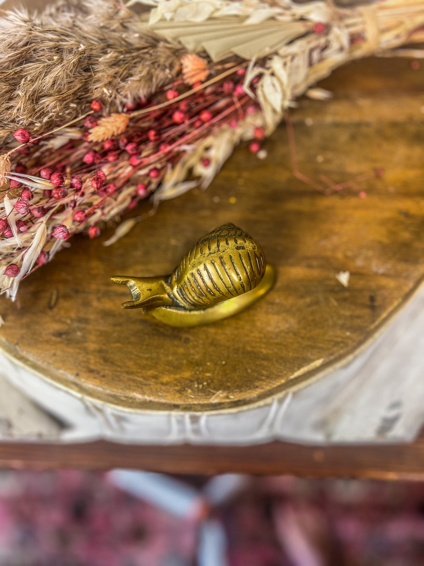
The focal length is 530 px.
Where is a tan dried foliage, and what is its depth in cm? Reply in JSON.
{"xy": [109, 127], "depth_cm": 26.2}
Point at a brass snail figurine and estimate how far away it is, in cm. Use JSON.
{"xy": [206, 280], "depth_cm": 24.9}
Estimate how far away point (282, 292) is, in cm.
29.6
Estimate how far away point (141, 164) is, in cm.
28.7
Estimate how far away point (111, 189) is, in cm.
27.8
